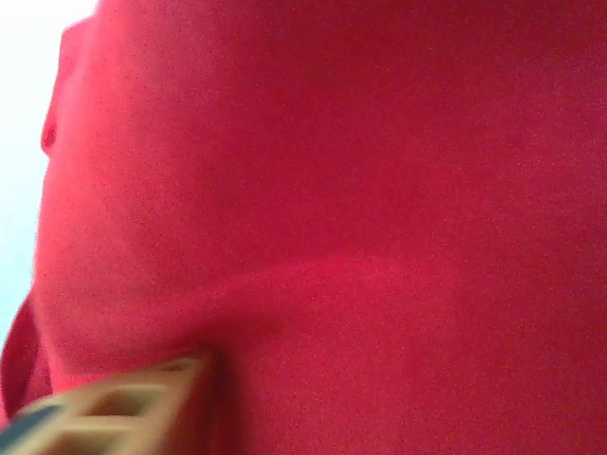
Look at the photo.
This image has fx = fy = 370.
farthest of pixel (27, 17) and pixel (146, 388)	pixel (27, 17)
nearer of pixel (193, 412) and pixel (44, 122)	pixel (193, 412)
camera range to pixel (120, 395) (cm)	7.2
distance camera to pixel (58, 15) (cm)	17.3
pixel (52, 404) depth estimate (cm)	6.6
pixel (27, 17) ↔ pixel (44, 122) distance (cm)	5.6
range pixel (58, 15) to pixel (146, 388) (cm)	18.6
